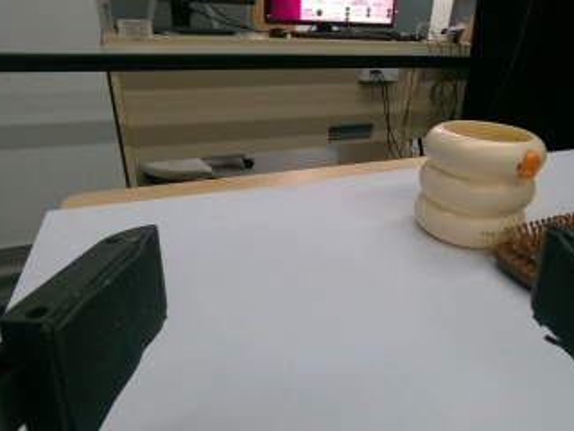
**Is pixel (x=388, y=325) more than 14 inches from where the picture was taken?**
nope

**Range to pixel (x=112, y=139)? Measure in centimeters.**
Pixel (x=112, y=139) appears at a camera distance of 134.7 centimeters.

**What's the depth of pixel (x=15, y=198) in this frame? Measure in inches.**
Looking through the camera, pixel (x=15, y=198) is about 52.2 inches away.

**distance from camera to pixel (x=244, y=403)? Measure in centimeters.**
In this image, the depth of pixel (x=244, y=403) is roughly 20.9 centimeters.

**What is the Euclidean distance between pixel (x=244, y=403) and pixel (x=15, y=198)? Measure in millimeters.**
The direct distance between pixel (x=244, y=403) and pixel (x=15, y=198) works out to 1429 millimeters.

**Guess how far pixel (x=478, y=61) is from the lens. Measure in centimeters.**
Pixel (x=478, y=61) lies at roughly 134.4 centimeters from the camera.

